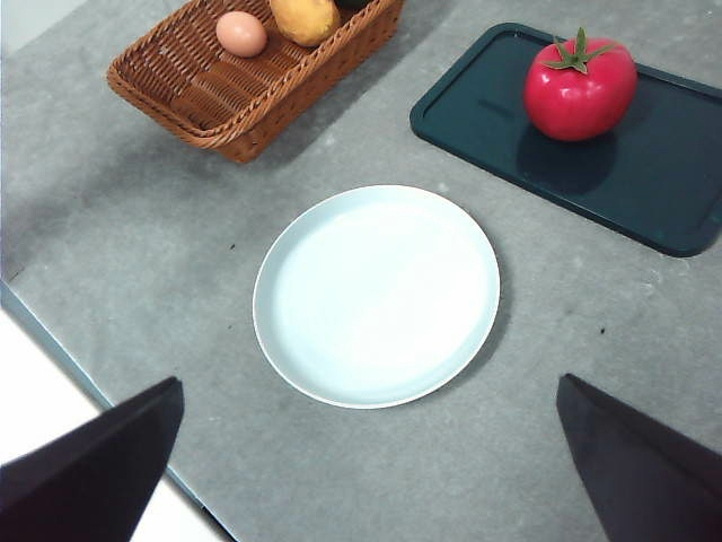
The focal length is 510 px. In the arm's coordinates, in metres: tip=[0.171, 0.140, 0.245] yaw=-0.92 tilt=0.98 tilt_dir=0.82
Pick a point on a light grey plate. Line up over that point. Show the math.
Light grey plate: pixel (378, 294)
Spot straight below the gripper: (455, 525)
Error right in the picture ≈ -0.044 m
Error up in the picture ≈ 0.158 m
Picture right, in the arm's axes = (cos(yaw), sin(yaw)) = (cos(-0.92), sin(-0.92)) = (0.606, -0.796)
Picture up, in the arm's axes = (-sin(yaw), cos(yaw)) = (0.796, 0.606)
Move = error right * picture right + error up * picture up = -0.044 * (0.606, -0.796) + 0.158 * (0.796, 0.606) = (0.099, 0.131) m
Goal = tip + move = (0.171, 0.140) + (0.099, 0.131) = (0.270, 0.271) m
Length of the move = sqrt(0.099^2 + 0.131^2) = 0.164 m
Already lined up (within 0.02 m)? 0.164 >= 0.02, so no
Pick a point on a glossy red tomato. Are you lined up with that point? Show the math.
Glossy red tomato: pixel (578, 89)
Spot straight below the gripper: (455, 525)
Error right in the picture ≈ 0.118 m
Error up in the picture ≈ 0.276 m
Picture right, in the arm's axes = (cos(yaw), sin(yaw)) = (cos(-0.92), sin(-0.92)) = (0.606, -0.796)
Picture up, in the arm's axes = (-sin(yaw), cos(yaw)) = (0.796, 0.606)
Move = error right * picture right + error up * picture up = 0.118 * (0.606, -0.796) + 0.276 * (0.796, 0.606) = (0.291, 0.073) m
Goal = tip + move = (0.171, 0.140) + (0.291, 0.073) = (0.462, 0.213) m
Length of the move = sqrt(0.291^2 + 0.073^2) = 0.300 m
Lined up (within 0.02 m)? 0.300 >= 0.02, so no
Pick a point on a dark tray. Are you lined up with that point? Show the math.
Dark tray: pixel (666, 169)
Spot straight below the gripper: (455, 525)
Error right in the picture ≈ 0.183 m
Error up in the picture ≈ 0.244 m
Picture right, in the arm's axes = (cos(yaw), sin(yaw)) = (cos(-0.92), sin(-0.92)) = (0.606, -0.796)
Picture up, in the arm's axes = (-sin(yaw), cos(yaw)) = (0.796, 0.606)
Move = error right * picture right + error up * picture up = 0.183 * (0.606, -0.796) + 0.244 * (0.796, 0.606) = (0.305, 0.002) m
Goal = tip + move = (0.171, 0.140) + (0.305, 0.002) = (0.476, 0.142) m
Length of the move = sqrt(0.305^2 + 0.002^2) = 0.305 m
Lined up (within 0.02 m)? 0.305 >= 0.02, so no
